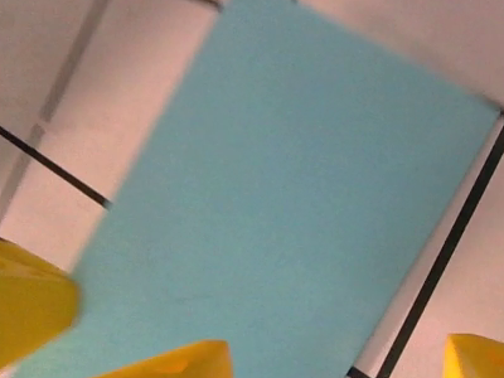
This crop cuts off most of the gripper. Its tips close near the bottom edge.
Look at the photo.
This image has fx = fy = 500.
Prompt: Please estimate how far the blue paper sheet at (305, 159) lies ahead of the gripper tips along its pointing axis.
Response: Roughly 10.3cm.

